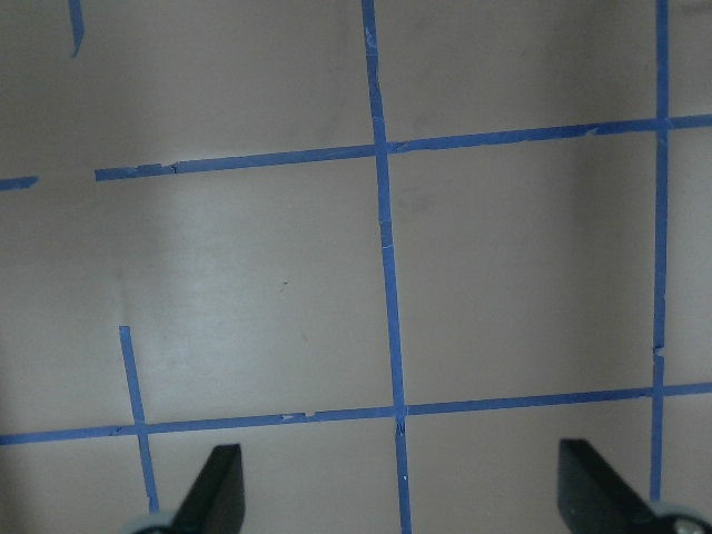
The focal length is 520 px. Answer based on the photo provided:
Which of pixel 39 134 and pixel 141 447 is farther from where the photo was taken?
pixel 141 447

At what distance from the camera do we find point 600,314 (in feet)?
1.514

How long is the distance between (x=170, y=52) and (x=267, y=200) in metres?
0.144

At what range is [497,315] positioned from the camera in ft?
1.521

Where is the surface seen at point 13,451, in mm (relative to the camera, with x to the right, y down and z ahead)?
(-333, 178, 497)

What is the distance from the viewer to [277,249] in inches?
18.00

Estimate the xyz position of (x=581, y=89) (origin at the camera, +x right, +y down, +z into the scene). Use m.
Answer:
(0.185, -0.147, 0.428)

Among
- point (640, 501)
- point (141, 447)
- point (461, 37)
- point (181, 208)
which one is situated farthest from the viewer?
point (141, 447)

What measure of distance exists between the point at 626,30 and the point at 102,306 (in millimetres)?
507

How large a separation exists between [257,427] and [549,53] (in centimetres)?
41.7

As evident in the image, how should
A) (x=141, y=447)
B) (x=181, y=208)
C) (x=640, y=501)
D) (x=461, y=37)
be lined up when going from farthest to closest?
(x=141, y=447), (x=181, y=208), (x=461, y=37), (x=640, y=501)

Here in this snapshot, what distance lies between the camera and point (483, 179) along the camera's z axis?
44.3 cm

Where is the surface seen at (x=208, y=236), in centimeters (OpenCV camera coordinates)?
(-13.2, -2.7, 45.6)

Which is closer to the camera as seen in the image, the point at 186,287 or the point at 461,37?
the point at 461,37

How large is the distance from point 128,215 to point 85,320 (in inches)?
4.24

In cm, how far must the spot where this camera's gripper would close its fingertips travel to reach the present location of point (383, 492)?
37.3

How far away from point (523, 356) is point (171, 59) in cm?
39.9

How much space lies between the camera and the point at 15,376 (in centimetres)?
48.3

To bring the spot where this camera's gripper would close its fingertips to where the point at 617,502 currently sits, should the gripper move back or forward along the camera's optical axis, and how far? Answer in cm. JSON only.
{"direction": "back", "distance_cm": 4.9}

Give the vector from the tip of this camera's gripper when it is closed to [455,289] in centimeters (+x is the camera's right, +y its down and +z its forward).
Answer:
(7.5, -3.7, 30.0)

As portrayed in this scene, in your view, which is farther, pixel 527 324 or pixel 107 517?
pixel 107 517

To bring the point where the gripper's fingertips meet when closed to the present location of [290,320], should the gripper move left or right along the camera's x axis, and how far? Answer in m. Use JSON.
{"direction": "left", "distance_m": 0.073}

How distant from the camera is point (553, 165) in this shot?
43.9cm

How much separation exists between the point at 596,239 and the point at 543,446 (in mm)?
199

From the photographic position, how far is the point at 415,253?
0.455 meters

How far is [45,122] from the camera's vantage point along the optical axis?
1.447 ft

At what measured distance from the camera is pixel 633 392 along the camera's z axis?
1.555 ft
